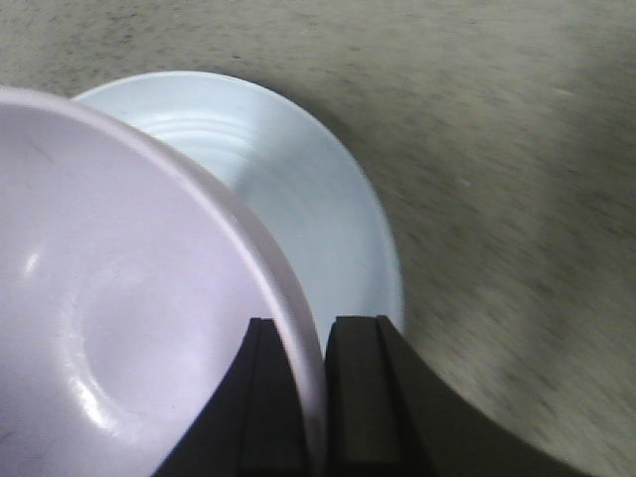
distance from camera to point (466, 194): 0.244 m
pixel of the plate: (298, 190)
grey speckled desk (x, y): (497, 150)
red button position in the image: Not in the image
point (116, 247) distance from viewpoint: 0.148 m
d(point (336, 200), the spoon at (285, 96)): Not visible
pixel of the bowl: (119, 318)
